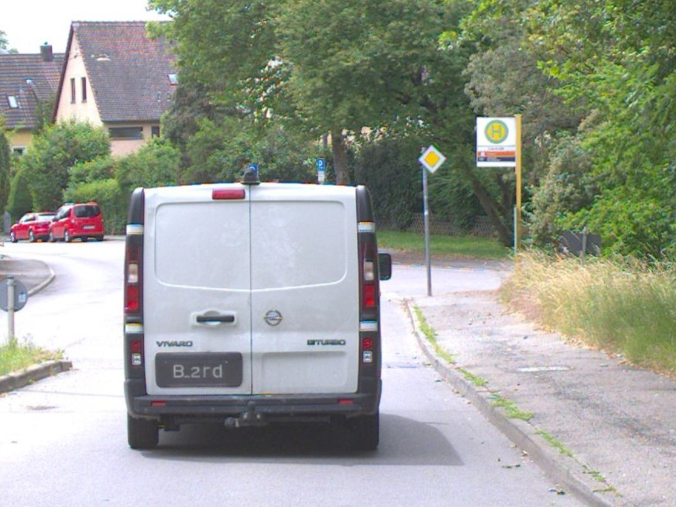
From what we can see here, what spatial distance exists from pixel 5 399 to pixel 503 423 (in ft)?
18.4

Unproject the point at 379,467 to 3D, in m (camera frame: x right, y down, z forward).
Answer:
(0.29, 1.48, 18.46)

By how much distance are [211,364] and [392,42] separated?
5911 centimetres

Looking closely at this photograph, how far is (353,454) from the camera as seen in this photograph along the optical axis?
19.4 meters

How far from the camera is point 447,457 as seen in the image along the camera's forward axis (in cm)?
1918

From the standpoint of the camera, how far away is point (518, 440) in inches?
826

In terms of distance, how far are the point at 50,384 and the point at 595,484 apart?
544 inches

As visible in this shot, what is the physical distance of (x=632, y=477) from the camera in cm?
1658

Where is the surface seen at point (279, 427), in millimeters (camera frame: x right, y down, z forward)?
(-401, 1175, 18040)

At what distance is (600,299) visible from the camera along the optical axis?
113 ft

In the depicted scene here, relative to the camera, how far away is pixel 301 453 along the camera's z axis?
19527 millimetres

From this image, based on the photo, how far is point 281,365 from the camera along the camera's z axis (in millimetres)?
18184

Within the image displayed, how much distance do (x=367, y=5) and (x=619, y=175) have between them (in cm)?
2925

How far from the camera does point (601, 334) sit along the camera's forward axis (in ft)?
110

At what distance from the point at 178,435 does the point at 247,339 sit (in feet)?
4.13

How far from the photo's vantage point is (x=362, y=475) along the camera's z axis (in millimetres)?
17820

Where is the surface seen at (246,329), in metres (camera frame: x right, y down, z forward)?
(-0.62, 0.52, 18.12)
